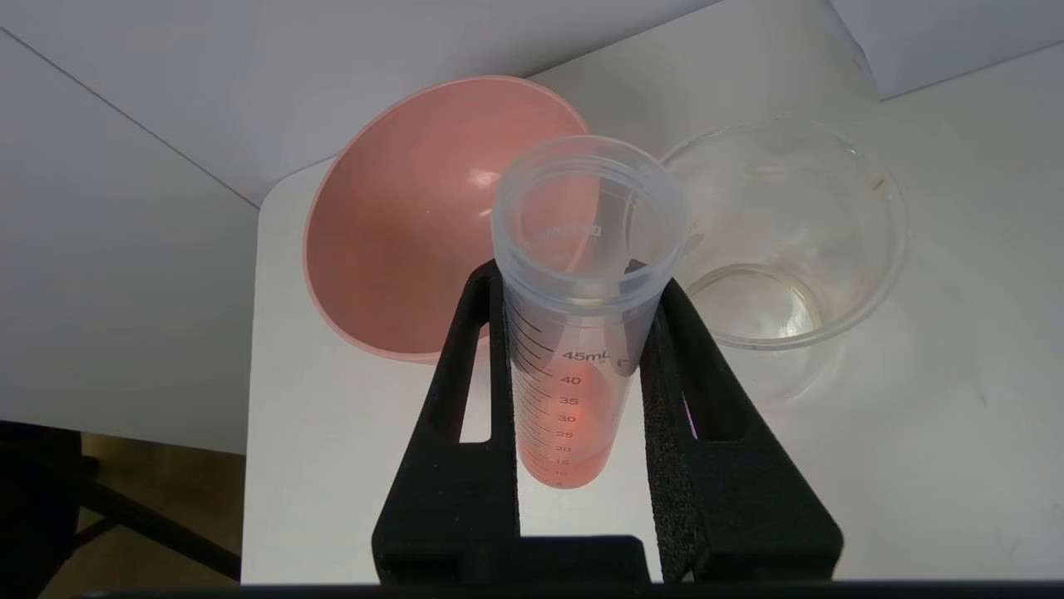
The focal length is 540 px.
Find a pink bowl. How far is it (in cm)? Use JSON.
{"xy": [399, 232], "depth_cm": 30.9}
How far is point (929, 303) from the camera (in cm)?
23.6
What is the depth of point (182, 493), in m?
1.24
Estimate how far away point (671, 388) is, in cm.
8.8
